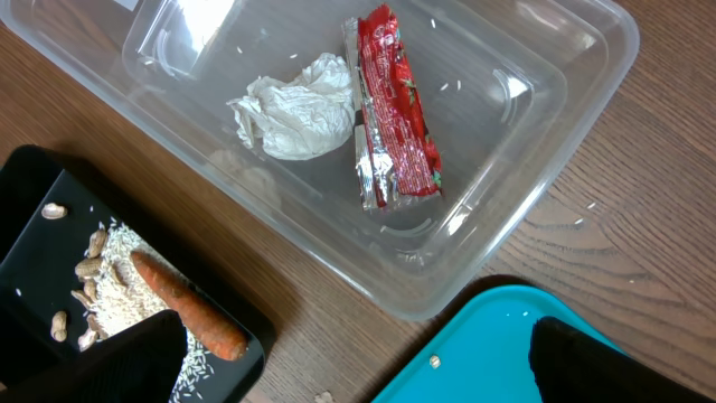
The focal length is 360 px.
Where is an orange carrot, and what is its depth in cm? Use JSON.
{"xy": [217, 334], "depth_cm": 28.9}
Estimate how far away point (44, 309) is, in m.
0.339
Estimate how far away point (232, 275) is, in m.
0.316
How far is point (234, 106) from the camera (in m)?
0.246
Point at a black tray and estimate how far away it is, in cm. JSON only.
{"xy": [43, 244], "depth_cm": 33.4}
